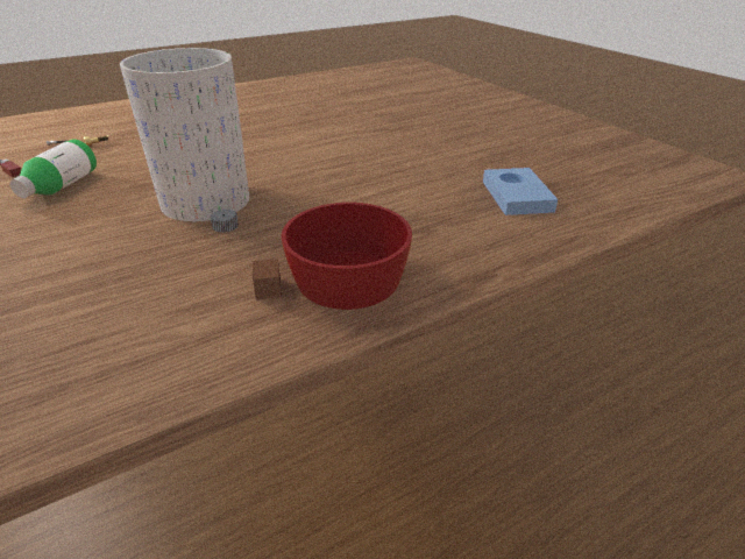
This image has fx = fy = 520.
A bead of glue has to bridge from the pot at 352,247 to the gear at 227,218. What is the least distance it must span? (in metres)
0.130 m.
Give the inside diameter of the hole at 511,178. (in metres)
0.038 m.
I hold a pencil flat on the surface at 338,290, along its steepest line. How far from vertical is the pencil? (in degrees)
12 deg.
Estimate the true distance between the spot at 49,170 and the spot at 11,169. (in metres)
0.137 m.
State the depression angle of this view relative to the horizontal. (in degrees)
35 deg.
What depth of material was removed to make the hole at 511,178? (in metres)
0.010 m.
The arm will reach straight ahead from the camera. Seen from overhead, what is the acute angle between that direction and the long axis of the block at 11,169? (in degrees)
50 deg.
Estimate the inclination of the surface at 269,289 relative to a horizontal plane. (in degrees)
90 deg.
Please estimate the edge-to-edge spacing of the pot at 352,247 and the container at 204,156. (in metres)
0.164 m.
